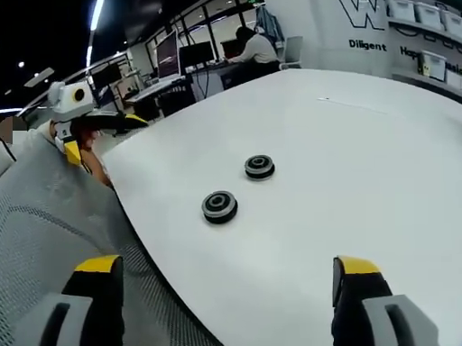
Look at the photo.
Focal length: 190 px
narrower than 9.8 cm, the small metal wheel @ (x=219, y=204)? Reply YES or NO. YES
